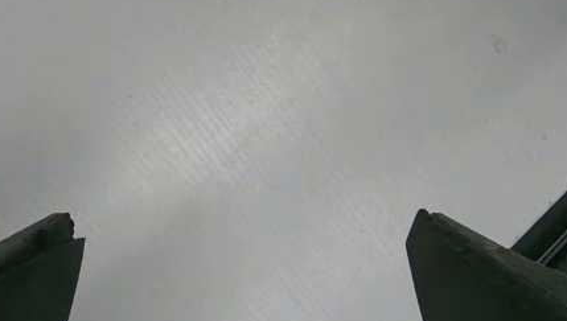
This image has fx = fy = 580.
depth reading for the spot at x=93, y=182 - 32cm
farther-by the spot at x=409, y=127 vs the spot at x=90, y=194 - 6cm
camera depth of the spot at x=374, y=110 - 37cm
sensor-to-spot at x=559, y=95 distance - 42cm
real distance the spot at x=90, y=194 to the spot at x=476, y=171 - 25cm
